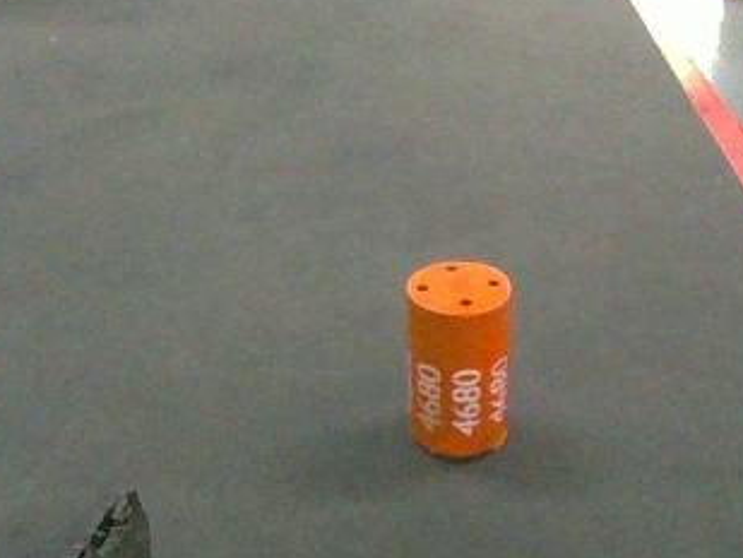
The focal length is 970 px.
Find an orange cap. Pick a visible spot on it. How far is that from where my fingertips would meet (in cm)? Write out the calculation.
Where the fingertips would meet: pixel (531, 529), depth ~ 10.1 cm
Orange cap: pixel (460, 297), depth ~ 40.5 cm
Forward = object depth - fingertip depth = 40.5 - 10.1 = 30.4 cm
Right of the fingertips ~ -0.3 cm
Down from the fingertips ~ -2.9 cm
Straight-line distance = sqrt(forward**2 + right**2 + down**2) = sqrt(30.4**2 + (-0.3)**2 + (-2.9)**2) = 30.5 cm
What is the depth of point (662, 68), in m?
0.966
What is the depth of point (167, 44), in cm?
101.3
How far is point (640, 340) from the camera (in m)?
0.527
